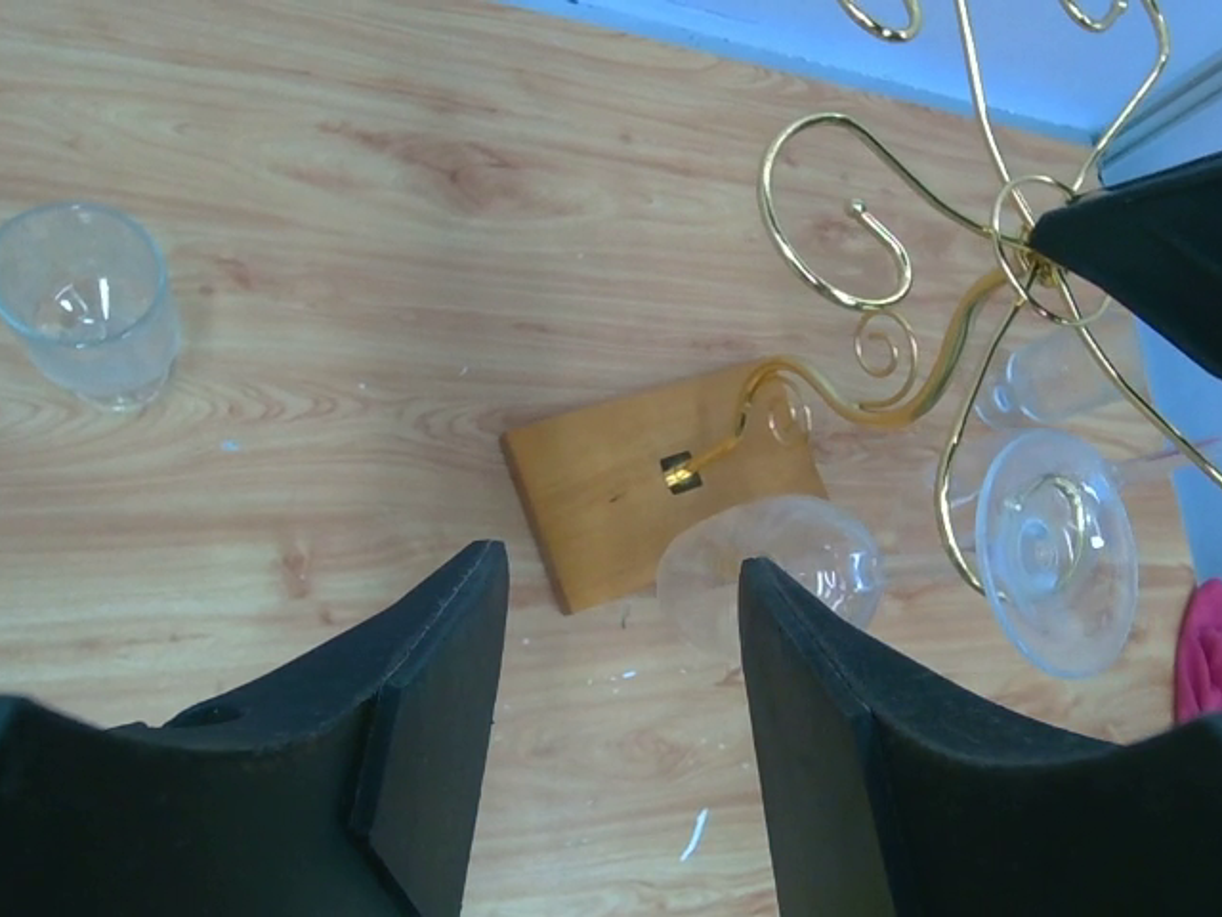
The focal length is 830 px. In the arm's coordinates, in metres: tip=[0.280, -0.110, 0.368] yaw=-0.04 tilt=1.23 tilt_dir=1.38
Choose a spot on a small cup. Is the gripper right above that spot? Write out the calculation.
Small cup: at (71, 266)
Going straight down, the gripper lands at: (382, 687)
Error right in the picture: about -0.170 m
Error up in the picture: about 0.173 m
Picture right, in the arm's axes = (cos(yaw), sin(yaw)) = (cos(-0.04), sin(-0.04)) = (0.999, -0.040)
Picture up, in the arm's axes = (-sin(yaw), cos(yaw)) = (0.040, 0.999)
Move = error right * picture right + error up * picture up = -0.170 * (0.999, -0.040) + 0.173 * (0.040, 0.999) = (-0.163, 0.180) m
New position = tip + move = (0.280, -0.110) + (-0.163, 0.180) = (0.117, 0.070) m
Length of the move = sqrt((-0.163)^2 + 0.180^2) = 0.243 m
Lined up (within 0.02 m)? 0.243 >= 0.02, so no
